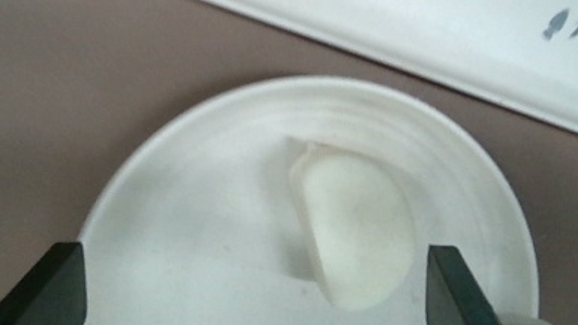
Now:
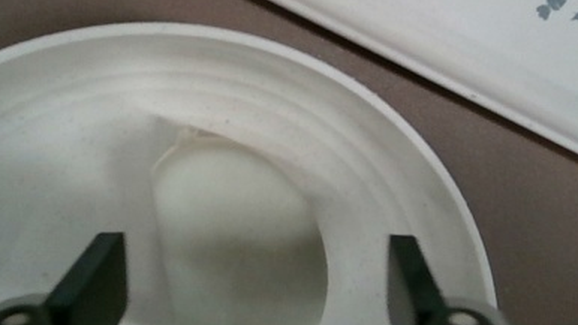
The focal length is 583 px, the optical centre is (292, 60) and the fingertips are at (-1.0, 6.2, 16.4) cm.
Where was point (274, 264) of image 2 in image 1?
[381, 224]
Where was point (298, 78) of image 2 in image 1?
[380, 103]
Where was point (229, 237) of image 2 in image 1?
[352, 209]
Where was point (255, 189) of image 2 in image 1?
[363, 178]
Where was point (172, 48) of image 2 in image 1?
[299, 93]
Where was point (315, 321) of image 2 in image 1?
[409, 262]
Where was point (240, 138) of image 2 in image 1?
[344, 145]
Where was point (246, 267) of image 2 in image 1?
[363, 227]
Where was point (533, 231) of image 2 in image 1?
[558, 192]
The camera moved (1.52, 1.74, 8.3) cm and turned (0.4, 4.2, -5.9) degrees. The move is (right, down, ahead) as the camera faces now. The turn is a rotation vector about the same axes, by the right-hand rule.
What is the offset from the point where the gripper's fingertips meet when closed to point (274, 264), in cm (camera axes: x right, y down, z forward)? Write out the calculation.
In image 1: (381, 224)
Lens distortion: small
Corrected for the turn = (381, 224) rotated by (-0.4, -4.2, 5.9) degrees = (321, 233)
Disparity in x = 321 - 274 = 47 px
Pixels from centre = 321 - 292 = 29 px
Depth = (focal length × move right - pixels from centre × move ahead) / disparity = (583 × 1.52 - 29 × 8.3) / 47 = (886.16 - 240.7) / 47 = 645.46 / 47 = 13.7 cm
Right of the camera = (x - centre x) × depth / focal length = (274 - 292) × 13.7 / 583 = -0.4 cm
Down from the camera = (y - centre y) × depth / focal length = (264 - 60) × 13.7 / 583 = 4.8 cm
Offset = (right, down, depth) - fingertips = (-0.4, 4.8, 13.7) - (-1.0, 6.2, 16.4) = (0.6, -1.4, -2.7) cm
Would closing now pinch that exact spot? maybe
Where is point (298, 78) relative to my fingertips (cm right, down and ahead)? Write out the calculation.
In image 1: (380, 103)
Lens distortion: small
Corrected for the turn = (380, 103) rotated by (-0.4, -4.2, 5.9) degrees = (332, 113)
Disparity in y = 113 - 78 = 35 px
Pixels from centre = 113 - 60 = 53 px
Depth = (focal length × move down - pixels from centre × move ahead) / disparity = (583 × 1.74 - 53 × 8.3) / 35 = (1014.42 - 439.9) / 35 = 574.52 / 35 = 16.4 cm
Right of the camera = (x - centre x) × depth / focal length = (298 - 292) × 16.4 / 583 = 0.2 cm
Down from the camera = (y - centre y) × depth / focal length = (78 - 60) × 16.4 / 583 = 0.5 cm
Offset = (right, down, depth) - fingertips = (0.2, 0.5, 16.4) - (-1.0, 6.2, 16.4) = (1.2, -5.7, 0.0) cm
Would closing now pinch that exact spot? no
